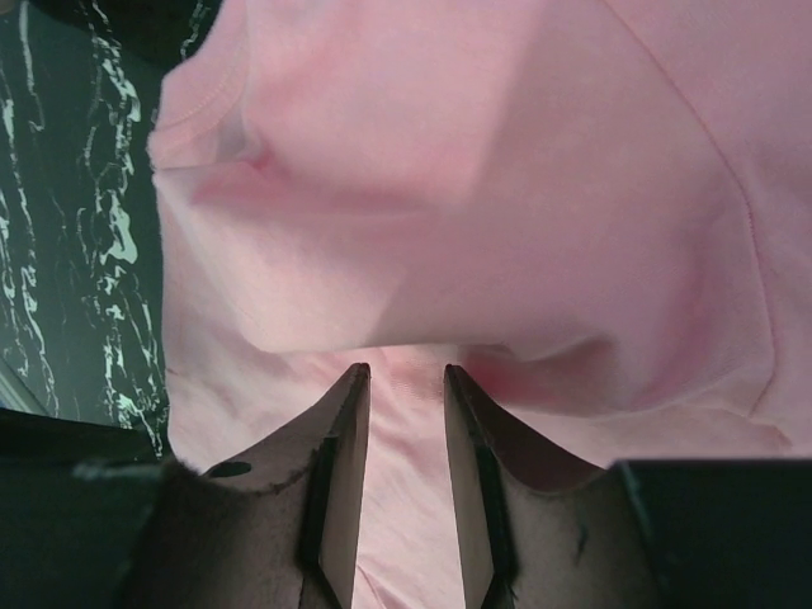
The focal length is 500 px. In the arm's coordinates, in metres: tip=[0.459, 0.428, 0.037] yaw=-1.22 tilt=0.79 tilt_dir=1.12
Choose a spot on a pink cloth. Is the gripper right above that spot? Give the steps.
Pink cloth: at (551, 196)
Going straight down, the gripper lands at: (433, 356)
Error right in the image ≈ 0.035 m
Error up in the image ≈ 0.053 m
Image right, in the arm's axes = (cos(yaw), sin(yaw)) = (cos(-1.22), sin(-1.22)) = (0.344, -0.939)
Image up, in the arm's axes = (-sin(yaw), cos(yaw)) = (0.939, 0.344)
Move = error right * image right + error up * image up = 0.035 * (0.344, -0.939) + 0.053 * (0.939, 0.344) = (0.062, -0.015) m
Target = tip + move = (0.459, 0.428) + (0.062, -0.015) = (0.521, 0.413) m
Length of the move = sqrt(0.062^2 + (-0.015)^2) = 0.064 m
Lined up (within 0.02 m)? 0.064 >= 0.02, so no
